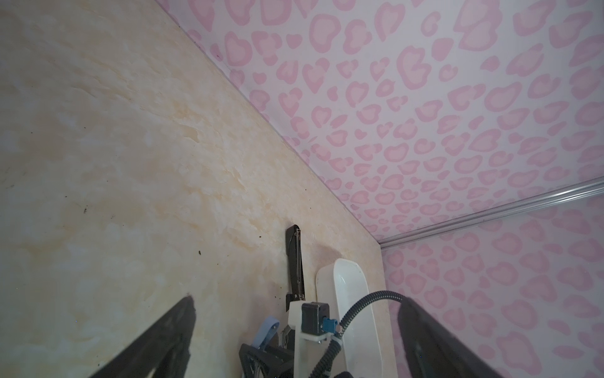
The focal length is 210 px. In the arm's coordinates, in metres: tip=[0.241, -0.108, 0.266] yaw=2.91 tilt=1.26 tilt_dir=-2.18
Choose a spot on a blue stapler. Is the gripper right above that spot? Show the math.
Blue stapler: at (267, 330)
Spot straight below the gripper: (111, 337)
Offset right in the image ≈ 0.188 m
Offset up in the image ≈ 0.013 m
Image right, in the arm's axes = (cos(yaw), sin(yaw)) = (cos(2.91), sin(2.91)) = (-0.973, 0.230)
Image up, in the arm's axes = (-sin(yaw), cos(yaw)) = (-0.230, -0.973)
Move = offset right × image right + offset up × image up = 0.188 × (-0.973, 0.230) + 0.013 × (-0.230, -0.973) = (-0.186, 0.031) m
Goal = tip + move = (0.241, -0.108) + (-0.186, 0.031) = (0.055, -0.077) m
Distance to move = √((-0.186)² + 0.031²) = 0.189 m
Lined up (within 0.02 m)? 0.189 ≥ 0.02, so no
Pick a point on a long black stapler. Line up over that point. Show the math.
Long black stapler: at (294, 258)
Spot straight below the gripper: (111, 337)
Offset right in the image ≈ 0.270 m
Offset up in the image ≈ 0.142 m
Image right, in the arm's axes = (cos(yaw), sin(yaw)) = (cos(2.91), sin(2.91)) = (-0.973, 0.230)
Image up, in the arm's axes = (-sin(yaw), cos(yaw)) = (-0.230, -0.973)
Move = offset right × image right + offset up × image up = 0.270 × (-0.973, 0.230) + 0.142 × (-0.230, -0.973) = (-0.295, -0.076) m
Goal = tip + move = (0.241, -0.108) + (-0.295, -0.076) = (-0.054, -0.184) m
Distance to move = √((-0.295)² + (-0.076)²) = 0.305 m
Lined up before moving (within 0.02 m)? 0.305 ≥ 0.02, so no
